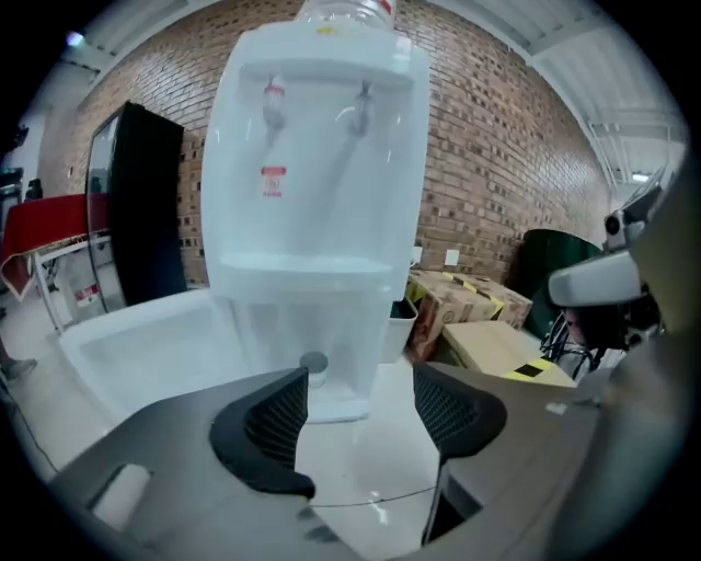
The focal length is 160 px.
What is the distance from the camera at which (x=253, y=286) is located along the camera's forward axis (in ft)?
0.617

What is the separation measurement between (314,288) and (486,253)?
111.9 cm

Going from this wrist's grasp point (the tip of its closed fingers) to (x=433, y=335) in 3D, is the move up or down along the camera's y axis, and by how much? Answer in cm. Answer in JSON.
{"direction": "down", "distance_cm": 12.6}

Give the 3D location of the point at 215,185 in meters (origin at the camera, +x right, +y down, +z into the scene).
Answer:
(-0.165, -0.116, 0.148)

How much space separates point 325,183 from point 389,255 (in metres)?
0.125

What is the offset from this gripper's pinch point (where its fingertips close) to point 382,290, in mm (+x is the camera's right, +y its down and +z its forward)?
(34, -41, 117)

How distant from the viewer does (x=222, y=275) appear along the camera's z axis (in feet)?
0.599

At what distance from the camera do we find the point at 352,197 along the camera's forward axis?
194 millimetres

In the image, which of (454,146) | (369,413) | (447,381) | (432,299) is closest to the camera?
(447,381)

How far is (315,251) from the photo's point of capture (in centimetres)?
20.7

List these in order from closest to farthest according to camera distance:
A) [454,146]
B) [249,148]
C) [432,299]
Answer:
[249,148] → [432,299] → [454,146]

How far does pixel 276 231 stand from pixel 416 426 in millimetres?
594

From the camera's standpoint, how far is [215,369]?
0.240m

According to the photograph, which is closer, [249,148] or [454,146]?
[249,148]

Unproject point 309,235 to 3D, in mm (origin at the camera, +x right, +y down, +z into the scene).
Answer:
(-56, -61, 204)

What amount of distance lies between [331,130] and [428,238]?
2.499 ft

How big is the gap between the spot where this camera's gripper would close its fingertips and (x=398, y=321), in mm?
421

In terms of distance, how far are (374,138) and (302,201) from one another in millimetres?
117

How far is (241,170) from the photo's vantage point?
15.5 centimetres

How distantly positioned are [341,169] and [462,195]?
867 millimetres

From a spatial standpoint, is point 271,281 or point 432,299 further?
point 432,299

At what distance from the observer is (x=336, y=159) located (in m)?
0.173

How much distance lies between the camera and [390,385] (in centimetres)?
50.6

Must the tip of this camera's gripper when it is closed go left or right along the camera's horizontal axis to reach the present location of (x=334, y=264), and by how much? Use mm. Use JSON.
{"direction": "left", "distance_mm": 31}

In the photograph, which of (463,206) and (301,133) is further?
(463,206)

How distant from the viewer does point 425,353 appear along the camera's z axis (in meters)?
0.537

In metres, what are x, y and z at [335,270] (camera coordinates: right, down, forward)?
(-0.021, -0.015, 0.206)
